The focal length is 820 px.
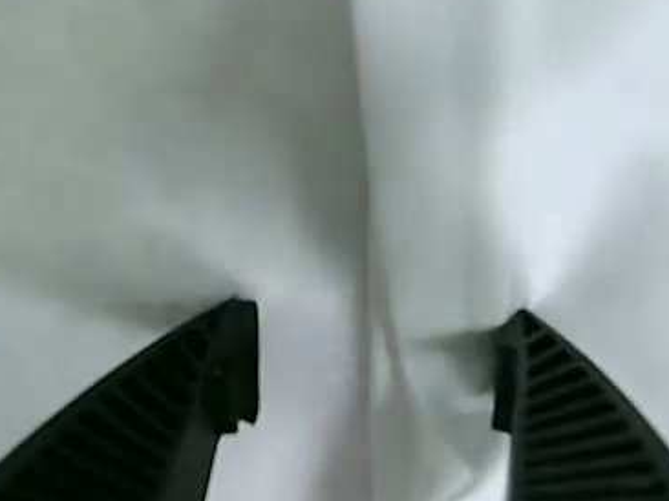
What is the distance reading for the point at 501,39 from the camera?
111 mm

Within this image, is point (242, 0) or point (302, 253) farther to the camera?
point (302, 253)

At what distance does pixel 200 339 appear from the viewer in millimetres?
119

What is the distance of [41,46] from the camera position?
0.330 feet

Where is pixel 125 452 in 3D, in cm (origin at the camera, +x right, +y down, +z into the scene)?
(-2.5, 2.4, 9.8)

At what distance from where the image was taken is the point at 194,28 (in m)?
0.103

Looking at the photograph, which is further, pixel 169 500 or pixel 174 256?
pixel 174 256

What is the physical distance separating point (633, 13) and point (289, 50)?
0.046 m

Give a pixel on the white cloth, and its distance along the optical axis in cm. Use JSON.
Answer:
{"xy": [79, 46], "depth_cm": 10.1}

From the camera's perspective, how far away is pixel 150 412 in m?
0.104

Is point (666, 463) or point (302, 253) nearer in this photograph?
point (666, 463)

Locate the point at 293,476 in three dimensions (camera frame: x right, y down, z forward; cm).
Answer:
(-0.8, 4.1, 15.2)

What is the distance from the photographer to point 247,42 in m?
0.106

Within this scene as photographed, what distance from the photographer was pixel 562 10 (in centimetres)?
11.0

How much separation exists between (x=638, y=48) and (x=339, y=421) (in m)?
0.077

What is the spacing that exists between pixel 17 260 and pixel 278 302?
0.130 feet

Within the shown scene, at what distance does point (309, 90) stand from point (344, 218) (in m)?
0.021

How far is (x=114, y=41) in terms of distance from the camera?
0.333ft
